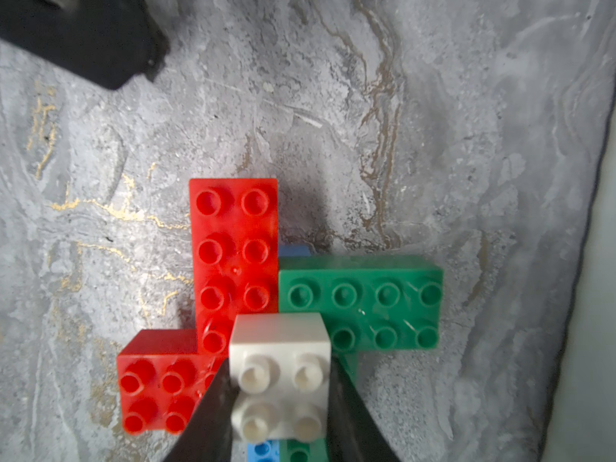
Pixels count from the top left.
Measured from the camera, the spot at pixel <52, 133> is 0.10 meters away.
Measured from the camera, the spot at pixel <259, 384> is 0.08 meters away.
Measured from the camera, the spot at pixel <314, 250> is 0.12 meters away.
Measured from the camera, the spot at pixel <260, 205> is 0.09 meters away.
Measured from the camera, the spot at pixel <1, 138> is 0.10 meters away.
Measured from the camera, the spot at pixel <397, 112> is 0.12 meters away.
